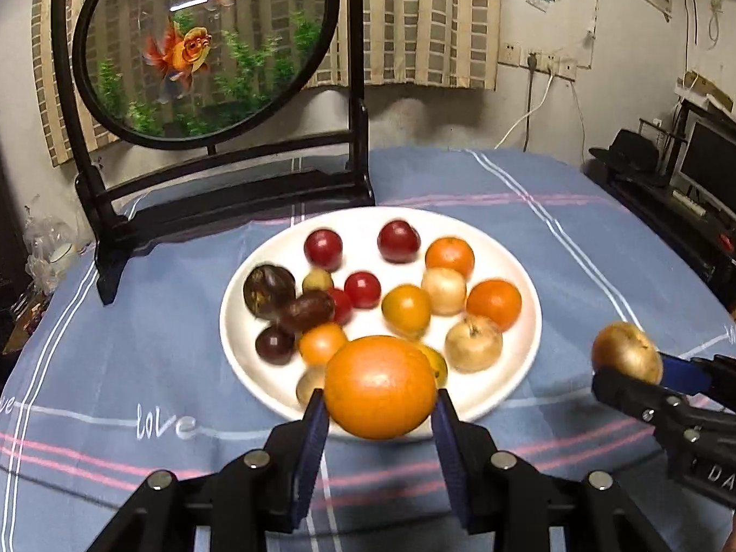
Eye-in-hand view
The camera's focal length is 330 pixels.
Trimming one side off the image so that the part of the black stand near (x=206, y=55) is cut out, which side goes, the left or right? left
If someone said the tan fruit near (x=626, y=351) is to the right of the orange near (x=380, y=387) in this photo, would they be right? yes
